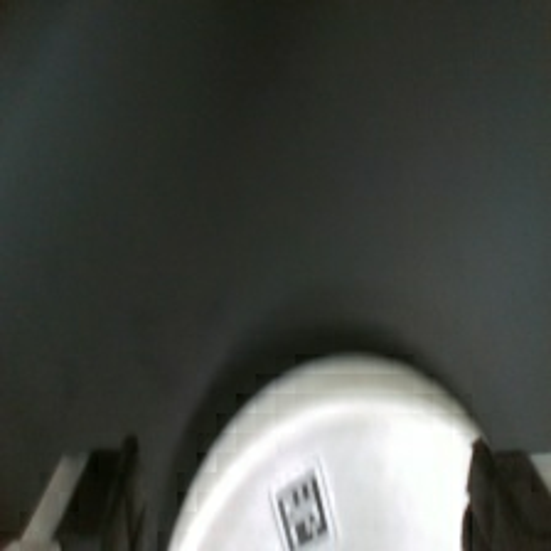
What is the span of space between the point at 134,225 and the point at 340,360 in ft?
0.33

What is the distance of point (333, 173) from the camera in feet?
0.56

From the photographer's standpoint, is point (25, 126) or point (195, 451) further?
point (195, 451)

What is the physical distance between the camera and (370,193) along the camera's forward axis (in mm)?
171

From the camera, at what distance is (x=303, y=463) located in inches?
7.39

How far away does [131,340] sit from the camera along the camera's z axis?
0.18 meters

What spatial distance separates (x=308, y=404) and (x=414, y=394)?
1.96 inches

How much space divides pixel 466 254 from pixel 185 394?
13.5cm

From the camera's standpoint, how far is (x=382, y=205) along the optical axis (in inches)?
6.77

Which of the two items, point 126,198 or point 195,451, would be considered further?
point 195,451

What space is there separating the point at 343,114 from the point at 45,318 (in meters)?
0.14

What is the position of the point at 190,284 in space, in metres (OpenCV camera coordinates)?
(-0.040, 0.003, 0.175)

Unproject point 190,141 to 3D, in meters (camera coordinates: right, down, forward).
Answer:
(-0.038, -0.031, 0.165)

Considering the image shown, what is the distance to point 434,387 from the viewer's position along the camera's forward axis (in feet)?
0.61

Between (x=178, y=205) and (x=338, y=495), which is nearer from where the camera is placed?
(x=178, y=205)

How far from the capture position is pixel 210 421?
0.19 metres

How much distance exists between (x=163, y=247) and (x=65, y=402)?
6.5 centimetres

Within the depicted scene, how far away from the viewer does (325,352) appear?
183 millimetres

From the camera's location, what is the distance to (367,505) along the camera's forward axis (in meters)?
0.19

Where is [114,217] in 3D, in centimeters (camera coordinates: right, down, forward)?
(-7.2, -1.3, 16.9)

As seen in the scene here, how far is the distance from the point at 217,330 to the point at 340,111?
78 millimetres
